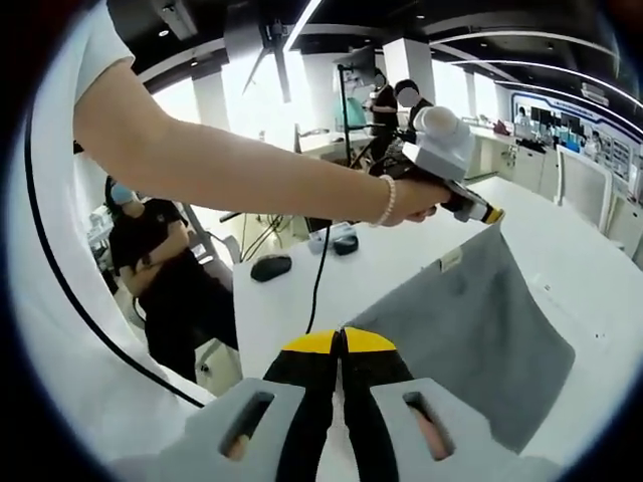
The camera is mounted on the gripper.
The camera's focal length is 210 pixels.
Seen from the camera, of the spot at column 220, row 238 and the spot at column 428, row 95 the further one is the spot at column 428, row 95.
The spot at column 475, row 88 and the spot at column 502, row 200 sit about 5775 mm from each other.
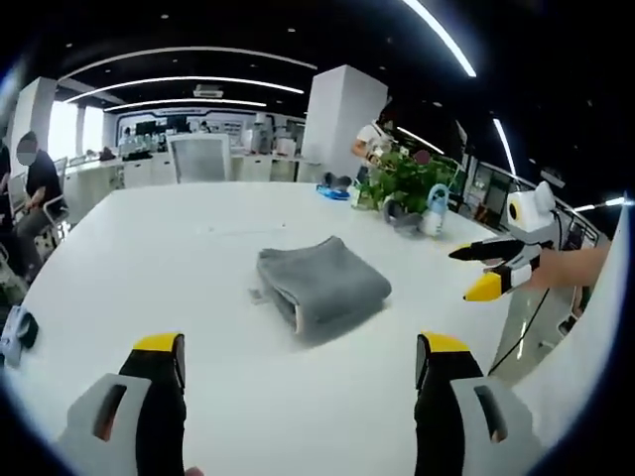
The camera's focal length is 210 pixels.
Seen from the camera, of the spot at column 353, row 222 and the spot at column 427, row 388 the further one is the spot at column 353, row 222.
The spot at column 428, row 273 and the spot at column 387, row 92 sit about 4238 mm from each other.
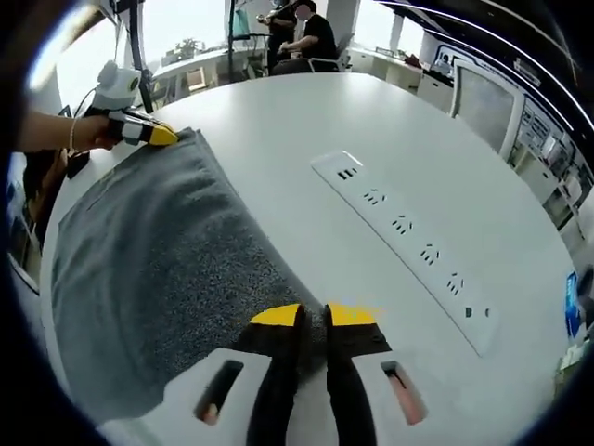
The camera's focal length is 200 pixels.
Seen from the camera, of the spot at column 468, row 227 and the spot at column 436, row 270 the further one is the spot at column 468, row 227.
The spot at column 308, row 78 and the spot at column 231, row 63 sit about 1313 mm from each other.
